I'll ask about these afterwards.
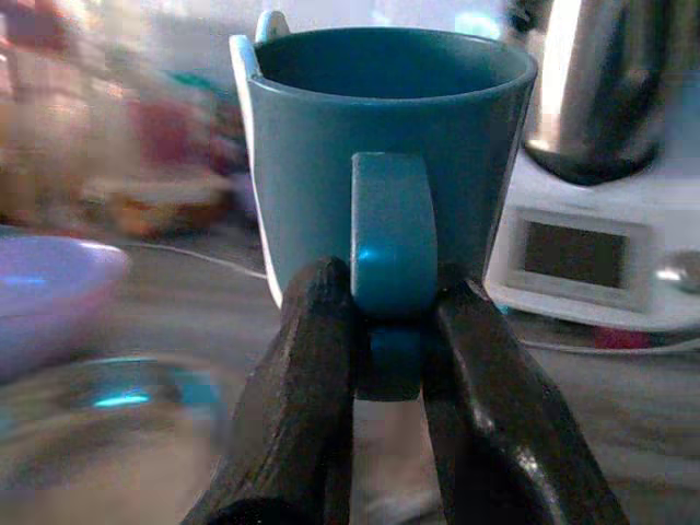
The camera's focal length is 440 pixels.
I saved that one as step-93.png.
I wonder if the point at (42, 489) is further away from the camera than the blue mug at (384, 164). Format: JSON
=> {"value": true}
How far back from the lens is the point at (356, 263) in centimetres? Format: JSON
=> {"value_cm": 7.6}
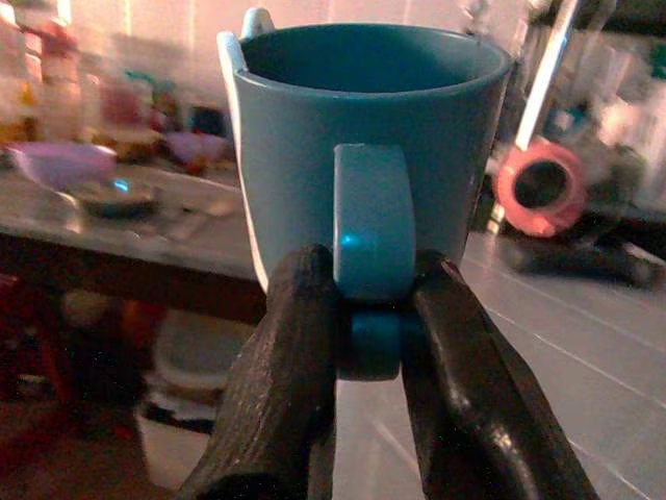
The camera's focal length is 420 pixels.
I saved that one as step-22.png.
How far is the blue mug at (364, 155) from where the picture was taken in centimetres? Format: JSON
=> {"value_cm": 9.4}
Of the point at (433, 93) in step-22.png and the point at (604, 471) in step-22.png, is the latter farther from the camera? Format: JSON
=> {"value": true}
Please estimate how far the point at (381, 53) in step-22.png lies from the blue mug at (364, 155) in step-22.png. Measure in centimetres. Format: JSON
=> {"value_cm": 8.6}
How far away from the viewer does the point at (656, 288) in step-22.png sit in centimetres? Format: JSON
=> {"value_cm": 56.4}
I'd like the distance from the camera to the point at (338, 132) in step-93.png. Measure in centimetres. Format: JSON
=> {"value_cm": 9.5}
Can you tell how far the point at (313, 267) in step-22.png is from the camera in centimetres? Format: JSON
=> {"value_cm": 8.3}
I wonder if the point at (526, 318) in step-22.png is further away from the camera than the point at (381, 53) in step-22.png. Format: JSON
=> {"value": true}
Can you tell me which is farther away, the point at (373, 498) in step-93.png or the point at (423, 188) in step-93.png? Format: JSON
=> {"value": "point at (373, 498) in step-93.png"}
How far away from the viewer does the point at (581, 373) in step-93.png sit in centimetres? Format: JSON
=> {"value_cm": 35.5}
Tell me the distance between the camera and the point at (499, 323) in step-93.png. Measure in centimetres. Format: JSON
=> {"value_cm": 7.2}
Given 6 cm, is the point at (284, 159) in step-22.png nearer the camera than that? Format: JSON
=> {"value": false}
